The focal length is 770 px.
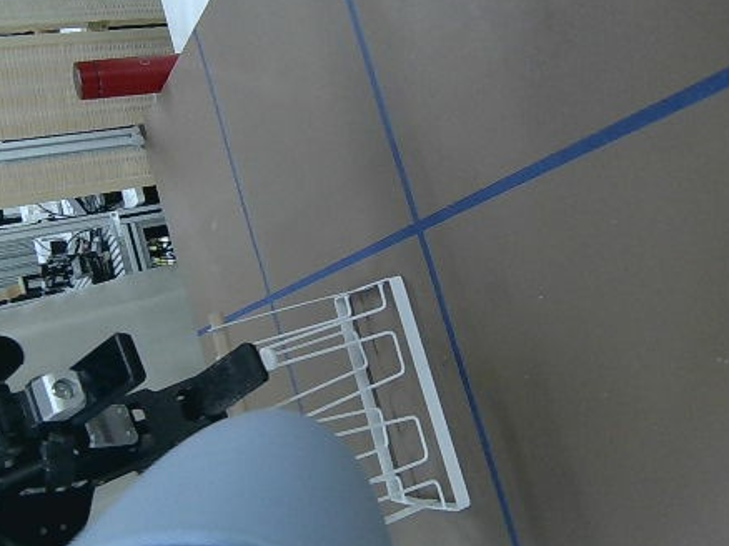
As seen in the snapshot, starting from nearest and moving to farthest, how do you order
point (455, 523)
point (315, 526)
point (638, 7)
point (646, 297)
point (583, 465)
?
1. point (315, 526)
2. point (638, 7)
3. point (646, 297)
4. point (583, 465)
5. point (455, 523)

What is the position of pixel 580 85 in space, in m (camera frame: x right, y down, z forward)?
(0.138, -0.120, 0.494)

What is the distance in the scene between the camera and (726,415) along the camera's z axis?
44.8cm

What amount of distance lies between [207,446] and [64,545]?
227mm

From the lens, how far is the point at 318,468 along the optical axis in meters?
0.165

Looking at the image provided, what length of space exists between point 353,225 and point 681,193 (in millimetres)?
384

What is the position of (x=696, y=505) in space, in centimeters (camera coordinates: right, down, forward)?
(20.4, 14.3, 48.3)

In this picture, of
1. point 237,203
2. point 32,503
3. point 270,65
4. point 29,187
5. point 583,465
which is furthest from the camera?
point 29,187

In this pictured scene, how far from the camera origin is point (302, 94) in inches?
32.13

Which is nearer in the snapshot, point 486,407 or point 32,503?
point 32,503

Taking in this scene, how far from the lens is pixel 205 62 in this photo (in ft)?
3.424

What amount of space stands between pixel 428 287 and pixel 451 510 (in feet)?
0.643

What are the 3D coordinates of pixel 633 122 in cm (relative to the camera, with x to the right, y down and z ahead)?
(16.0, -9.0, 46.2)

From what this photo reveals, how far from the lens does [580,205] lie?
51.5cm

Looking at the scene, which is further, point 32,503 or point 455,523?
point 455,523

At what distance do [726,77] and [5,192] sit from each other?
6.016 feet

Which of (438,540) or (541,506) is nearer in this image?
(541,506)

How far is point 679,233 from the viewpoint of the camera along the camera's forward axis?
45.0cm

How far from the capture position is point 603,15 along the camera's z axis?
1.523 ft

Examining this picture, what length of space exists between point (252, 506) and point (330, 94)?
0.665m

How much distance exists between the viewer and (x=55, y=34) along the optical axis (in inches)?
73.78

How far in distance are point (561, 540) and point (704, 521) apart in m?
0.151

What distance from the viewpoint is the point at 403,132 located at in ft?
2.225
